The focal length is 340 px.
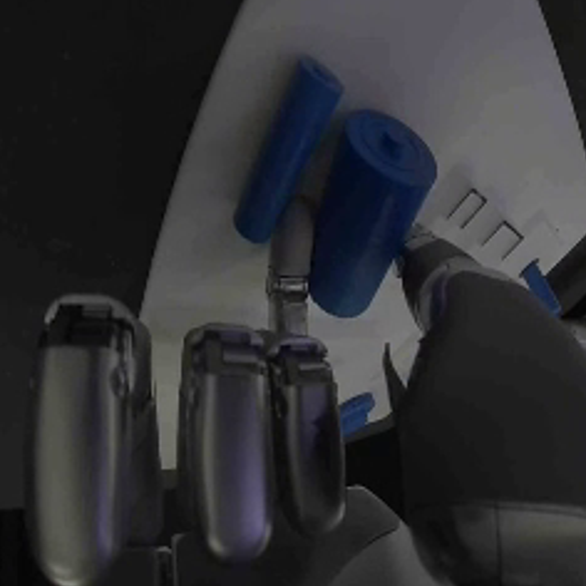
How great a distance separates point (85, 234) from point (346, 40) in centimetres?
10.3

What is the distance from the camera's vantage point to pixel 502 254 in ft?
0.586

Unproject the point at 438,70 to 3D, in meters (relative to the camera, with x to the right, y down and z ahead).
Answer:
(0.052, -0.066, 0.105)

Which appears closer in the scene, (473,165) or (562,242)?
(473,165)

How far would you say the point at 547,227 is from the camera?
216 millimetres

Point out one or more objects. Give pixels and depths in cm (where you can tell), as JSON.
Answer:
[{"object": "short blue cylinder", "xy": [371, 212]}, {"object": "flat blue bar", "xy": [281, 147], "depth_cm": 9.7}]

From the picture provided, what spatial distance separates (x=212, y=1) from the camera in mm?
75

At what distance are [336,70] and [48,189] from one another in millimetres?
99

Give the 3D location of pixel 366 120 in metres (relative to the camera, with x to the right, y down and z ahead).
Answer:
(0.023, -0.045, 0.100)

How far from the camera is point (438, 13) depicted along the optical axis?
0.089 m

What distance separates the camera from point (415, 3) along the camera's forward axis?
0.280ft

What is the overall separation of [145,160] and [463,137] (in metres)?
0.129

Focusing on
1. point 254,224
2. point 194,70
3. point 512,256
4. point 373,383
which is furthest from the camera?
point 373,383

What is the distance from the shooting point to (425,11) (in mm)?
87

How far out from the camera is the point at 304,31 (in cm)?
8.5

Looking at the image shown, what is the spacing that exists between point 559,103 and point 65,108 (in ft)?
0.709

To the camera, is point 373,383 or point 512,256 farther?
point 373,383

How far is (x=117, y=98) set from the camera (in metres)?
0.084
